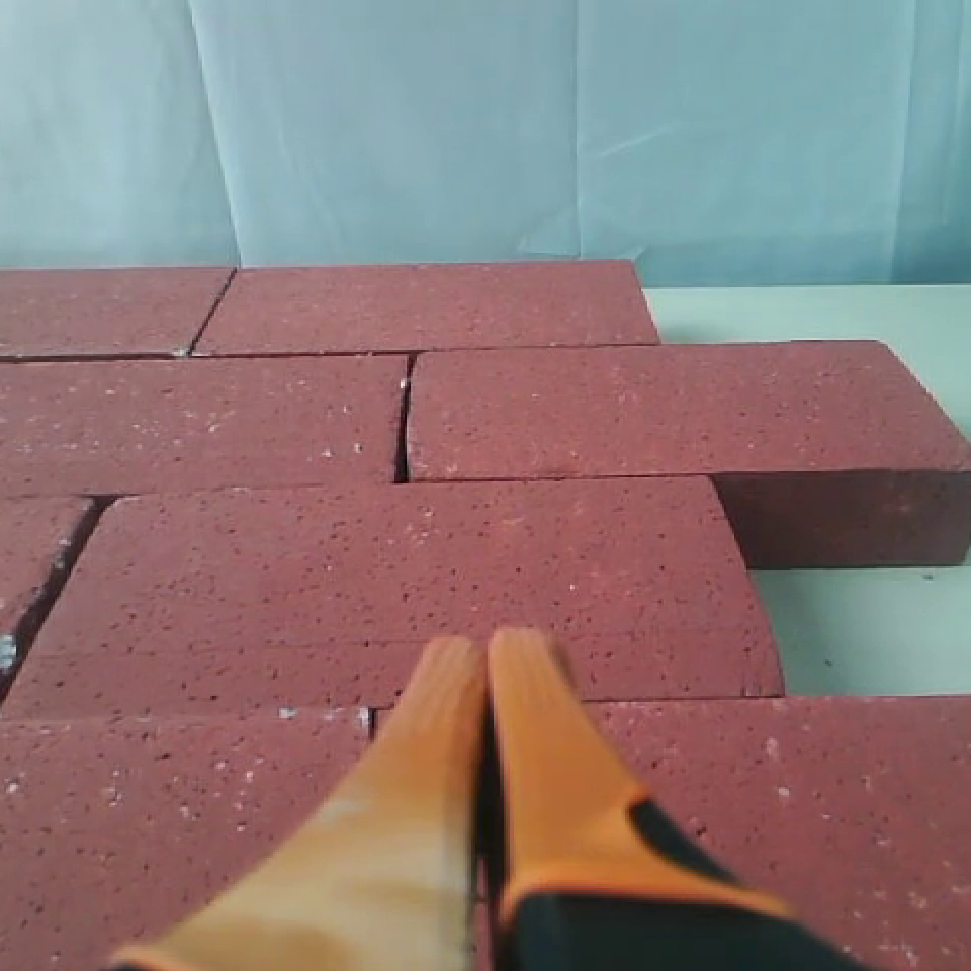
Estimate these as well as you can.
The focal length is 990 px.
<question>How far must I translate sideways so my jaws align with the askew brick at pixel (838, 464)?
(A) left by 14.3 centimeters
(B) right by 14.3 centimeters</question>
<answer>B</answer>
<question>How far must I translate sideways so my jaws align with the brick field at pixel (172, 514)?
(A) left by 12.1 centimeters
(B) right by 12.1 centimeters</question>
<answer>A</answer>
<question>Project the fingertip-to-brick field at pixel (172, 514) vector onto the approach axis: how long is it?
(A) 24.9 centimeters
(B) 16.9 centimeters</question>
<answer>A</answer>
<question>Looking down the gripper's axis, how far ahead of the tips is the askew brick at pixel (838, 464)?
(A) 9.4 centimeters
(B) 16.1 centimeters
(C) 5.5 centimeters
(D) 27.6 centimeters</question>
<answer>D</answer>
